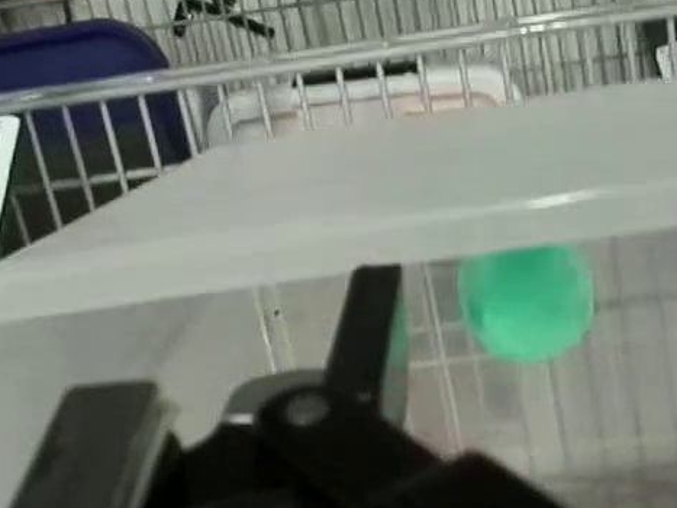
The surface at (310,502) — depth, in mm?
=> roughly 108 mm
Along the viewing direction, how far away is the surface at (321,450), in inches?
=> roughly 4.3 in
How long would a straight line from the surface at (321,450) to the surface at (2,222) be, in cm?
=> roughly 45.5 cm
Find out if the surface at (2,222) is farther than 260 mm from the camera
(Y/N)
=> Y
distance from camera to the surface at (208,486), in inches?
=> roughly 4.7 in
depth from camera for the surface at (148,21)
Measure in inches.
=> roughly 48.0 in
